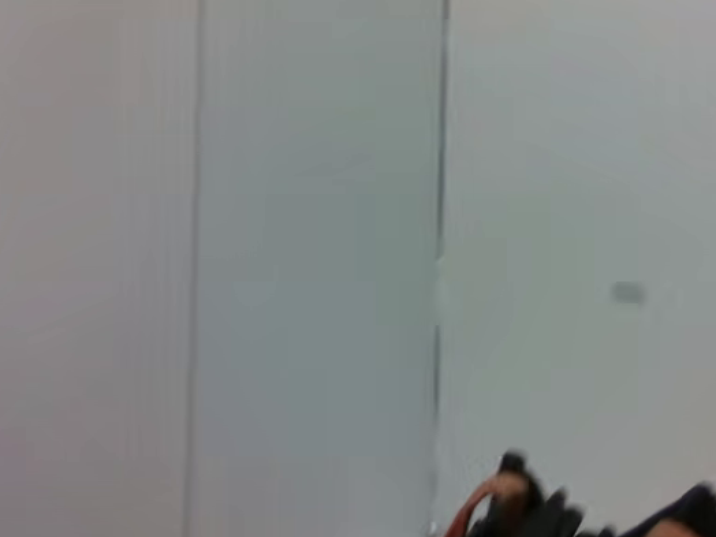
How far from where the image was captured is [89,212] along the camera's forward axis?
0.499 metres

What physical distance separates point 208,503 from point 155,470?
63mm

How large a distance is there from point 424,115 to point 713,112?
0.270 meters

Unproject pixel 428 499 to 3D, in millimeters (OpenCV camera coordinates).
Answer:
(74, 245, 884)

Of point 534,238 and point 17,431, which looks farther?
point 534,238

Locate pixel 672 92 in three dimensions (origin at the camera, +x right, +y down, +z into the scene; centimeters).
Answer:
(29.2, -16.4, 77.4)

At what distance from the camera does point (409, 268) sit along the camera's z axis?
83.2 cm

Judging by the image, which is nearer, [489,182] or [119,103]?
[119,103]

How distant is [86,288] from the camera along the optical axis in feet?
1.639

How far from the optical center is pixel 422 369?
2.829ft

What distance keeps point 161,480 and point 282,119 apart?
0.283 m

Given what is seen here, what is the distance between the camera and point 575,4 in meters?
0.810

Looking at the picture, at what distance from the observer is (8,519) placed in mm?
463

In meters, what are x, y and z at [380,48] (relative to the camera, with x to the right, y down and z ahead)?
(0.021, -0.203, 0.767)

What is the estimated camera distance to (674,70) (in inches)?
30.37

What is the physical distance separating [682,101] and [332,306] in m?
0.375

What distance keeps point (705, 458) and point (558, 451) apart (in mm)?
137

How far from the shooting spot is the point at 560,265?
0.834 metres

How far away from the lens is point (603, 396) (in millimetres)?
821

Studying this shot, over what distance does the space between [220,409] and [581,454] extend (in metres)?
0.405

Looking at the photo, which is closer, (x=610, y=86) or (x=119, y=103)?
(x=119, y=103)
